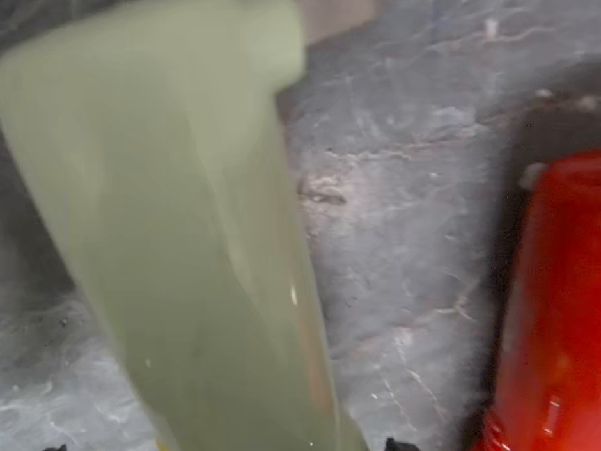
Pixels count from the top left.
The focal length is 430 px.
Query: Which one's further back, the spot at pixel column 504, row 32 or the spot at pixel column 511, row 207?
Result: the spot at pixel column 511, row 207
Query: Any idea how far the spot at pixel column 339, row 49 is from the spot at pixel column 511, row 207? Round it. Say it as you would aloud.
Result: two inches
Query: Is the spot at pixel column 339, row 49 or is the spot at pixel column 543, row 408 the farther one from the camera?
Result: the spot at pixel column 543, row 408
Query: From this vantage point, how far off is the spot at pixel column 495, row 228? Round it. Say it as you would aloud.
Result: five inches
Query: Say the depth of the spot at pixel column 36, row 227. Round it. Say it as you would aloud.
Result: three inches
